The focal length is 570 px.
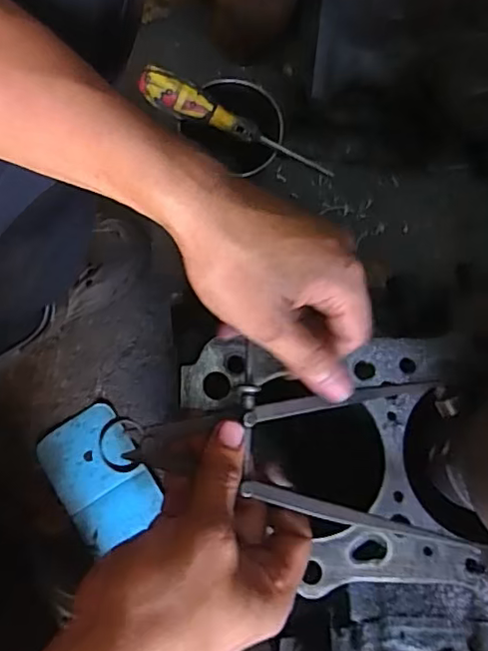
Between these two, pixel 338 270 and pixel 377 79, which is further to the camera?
pixel 377 79

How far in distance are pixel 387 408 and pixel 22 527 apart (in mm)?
440

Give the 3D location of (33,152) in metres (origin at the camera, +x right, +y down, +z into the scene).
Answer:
(-0.106, -0.088, 0.263)

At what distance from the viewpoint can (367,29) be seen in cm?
55.8

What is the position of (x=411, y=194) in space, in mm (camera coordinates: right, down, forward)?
(208, -177, 763)

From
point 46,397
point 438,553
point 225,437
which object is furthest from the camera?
point 46,397

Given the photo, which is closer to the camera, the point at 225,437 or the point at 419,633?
the point at 225,437

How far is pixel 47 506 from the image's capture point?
2.101 feet

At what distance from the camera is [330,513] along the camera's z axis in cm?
34.2

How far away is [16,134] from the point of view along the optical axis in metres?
0.256

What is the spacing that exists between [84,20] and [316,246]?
19.1 cm

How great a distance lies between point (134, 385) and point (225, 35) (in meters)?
0.448

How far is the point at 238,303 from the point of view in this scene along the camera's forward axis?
284 mm

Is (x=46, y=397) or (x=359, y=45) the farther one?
(x=46, y=397)

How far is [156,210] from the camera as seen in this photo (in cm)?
27.0

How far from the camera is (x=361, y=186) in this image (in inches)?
29.52

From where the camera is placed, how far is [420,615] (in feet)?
1.324

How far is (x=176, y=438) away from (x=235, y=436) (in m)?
0.032

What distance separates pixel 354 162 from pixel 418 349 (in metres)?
0.394

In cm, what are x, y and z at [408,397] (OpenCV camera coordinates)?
(9.7, 3.9, 38.6)

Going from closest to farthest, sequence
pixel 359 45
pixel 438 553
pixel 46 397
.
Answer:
pixel 438 553, pixel 359 45, pixel 46 397

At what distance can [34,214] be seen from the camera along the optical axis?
0.440m

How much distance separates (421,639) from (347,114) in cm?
48.5
